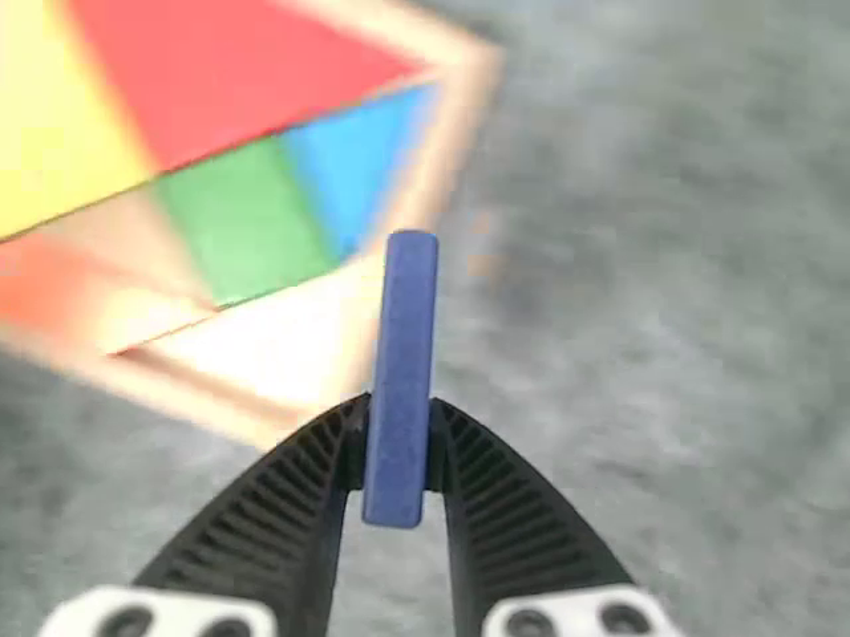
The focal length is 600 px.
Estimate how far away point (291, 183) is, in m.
0.149
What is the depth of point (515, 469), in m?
0.103
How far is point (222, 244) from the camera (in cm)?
15.5
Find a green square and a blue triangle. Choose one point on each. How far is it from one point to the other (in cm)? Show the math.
Green square: at (237, 206), depth ≈ 15.2 cm
Blue triangle: at (347, 153), depth ≈ 14.7 cm
Offset in the image plane ≈ 3.1 cm
Depth offset = 15.2 − 14.7 = 0.5 cm
Total distance = √(offset in the image plane² + depth offset²) = √(3.1² + 0.5²) = 3.1 cm
